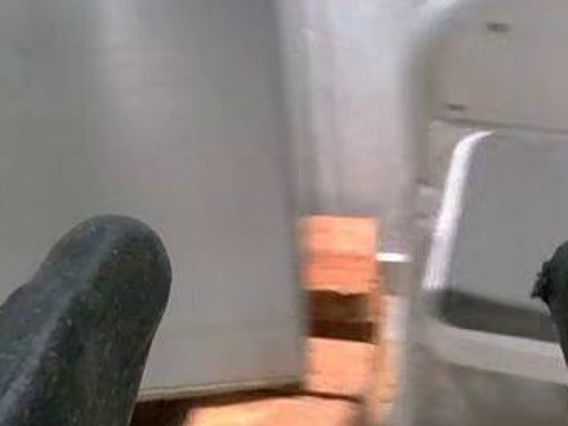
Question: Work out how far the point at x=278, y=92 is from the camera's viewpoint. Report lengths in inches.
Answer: 23.3 inches.

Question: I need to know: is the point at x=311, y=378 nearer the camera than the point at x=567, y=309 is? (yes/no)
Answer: No.

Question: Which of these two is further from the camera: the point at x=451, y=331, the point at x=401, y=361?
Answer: The point at x=401, y=361.

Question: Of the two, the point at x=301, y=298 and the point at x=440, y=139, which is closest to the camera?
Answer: The point at x=440, y=139.

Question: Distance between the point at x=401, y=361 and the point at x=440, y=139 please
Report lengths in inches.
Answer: 9.6 inches.

